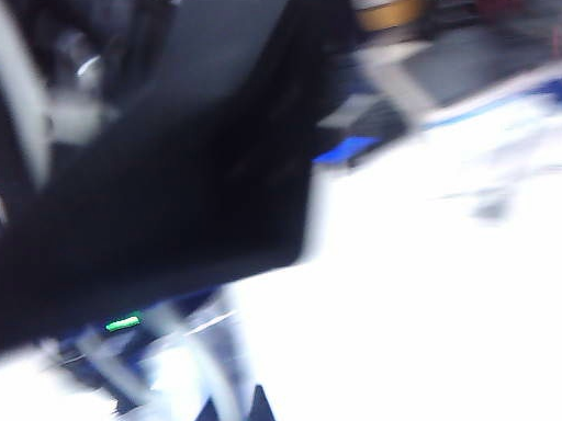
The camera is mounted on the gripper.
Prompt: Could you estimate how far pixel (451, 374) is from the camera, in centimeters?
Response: Approximately 44.6 centimeters.

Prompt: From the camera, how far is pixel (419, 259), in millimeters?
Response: Approximately 560 millimeters.

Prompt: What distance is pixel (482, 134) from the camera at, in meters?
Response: Approximately 0.652 meters.

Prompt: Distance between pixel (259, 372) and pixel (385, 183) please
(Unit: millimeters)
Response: Approximately 307 millimeters.

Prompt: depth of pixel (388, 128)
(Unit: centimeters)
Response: Approximately 75.8 centimeters.

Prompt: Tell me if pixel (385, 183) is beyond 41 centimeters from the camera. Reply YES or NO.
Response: YES.

